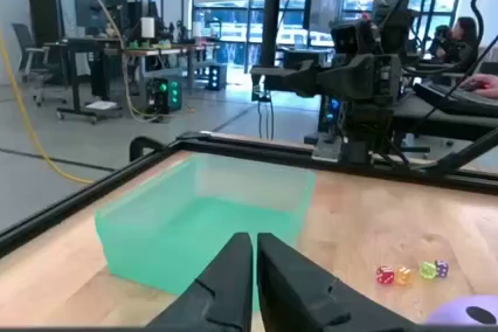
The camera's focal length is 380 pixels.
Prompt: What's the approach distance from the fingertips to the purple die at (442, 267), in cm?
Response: 26.7

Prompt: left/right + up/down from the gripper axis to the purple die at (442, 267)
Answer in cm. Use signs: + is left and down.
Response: (-24.1, 18.1)

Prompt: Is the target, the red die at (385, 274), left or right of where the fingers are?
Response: right

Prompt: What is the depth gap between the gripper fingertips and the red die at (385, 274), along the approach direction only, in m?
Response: 0.252

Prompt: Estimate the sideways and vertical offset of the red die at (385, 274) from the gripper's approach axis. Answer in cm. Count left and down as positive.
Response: (-16.9, 18.0)

